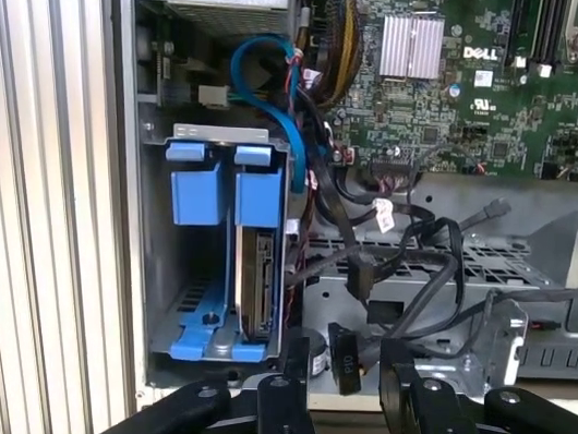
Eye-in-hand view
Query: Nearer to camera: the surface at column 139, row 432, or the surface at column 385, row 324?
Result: The surface at column 139, row 432.
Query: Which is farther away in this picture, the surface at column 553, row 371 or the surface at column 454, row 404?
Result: The surface at column 553, row 371.
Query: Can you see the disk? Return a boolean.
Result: true
